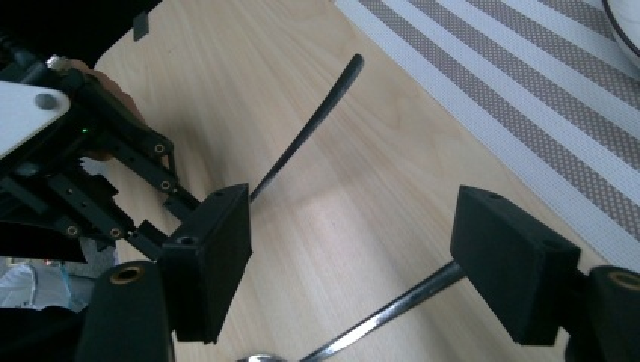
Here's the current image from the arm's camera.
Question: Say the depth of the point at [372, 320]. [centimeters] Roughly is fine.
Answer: The point at [372, 320] sits about 17 cm away.

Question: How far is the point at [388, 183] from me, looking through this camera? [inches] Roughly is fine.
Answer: Roughly 8 in from the viewpoint.

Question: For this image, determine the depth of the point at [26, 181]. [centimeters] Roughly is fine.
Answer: It's 18 cm away.

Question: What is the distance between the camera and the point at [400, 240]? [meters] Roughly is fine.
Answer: Around 0.18 m.

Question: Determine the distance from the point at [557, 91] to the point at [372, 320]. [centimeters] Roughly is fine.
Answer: Approximately 15 cm.

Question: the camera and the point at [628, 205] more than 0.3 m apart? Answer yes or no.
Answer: no

